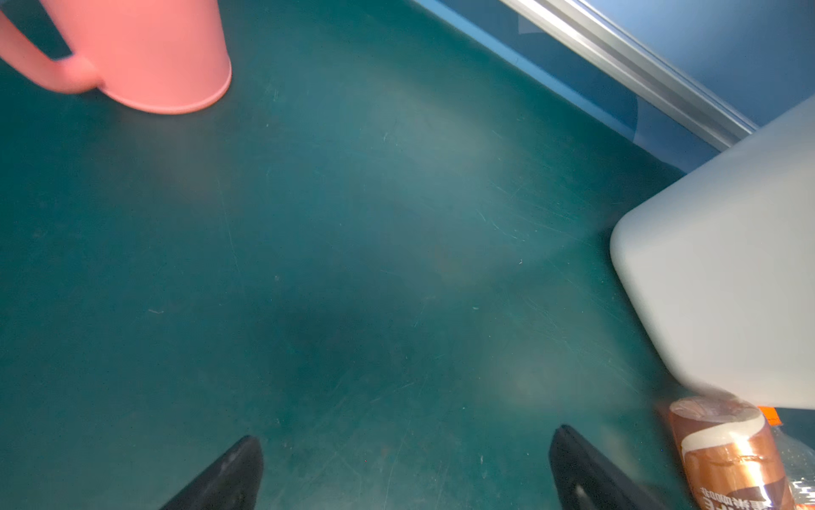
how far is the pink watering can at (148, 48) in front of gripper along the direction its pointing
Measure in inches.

Approximately 5.7 inches.

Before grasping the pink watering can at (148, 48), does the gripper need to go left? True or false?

True

